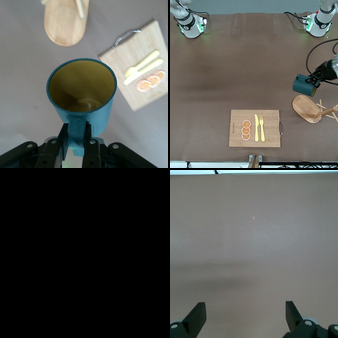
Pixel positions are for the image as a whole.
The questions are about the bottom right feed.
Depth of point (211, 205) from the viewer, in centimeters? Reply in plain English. Point (211, 205) has a depth from the camera of 59.8cm.
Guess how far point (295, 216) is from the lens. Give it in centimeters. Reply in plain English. Point (295, 216) is at a depth of 60.4cm.
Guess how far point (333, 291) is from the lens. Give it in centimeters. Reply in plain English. The range from the camera to point (333, 291) is 62.3cm.
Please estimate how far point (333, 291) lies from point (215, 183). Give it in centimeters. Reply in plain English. Measured point to point, point (333, 291) and point (215, 183) are 72.8cm apart.
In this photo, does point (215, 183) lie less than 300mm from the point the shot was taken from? no
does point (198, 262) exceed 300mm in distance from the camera yes
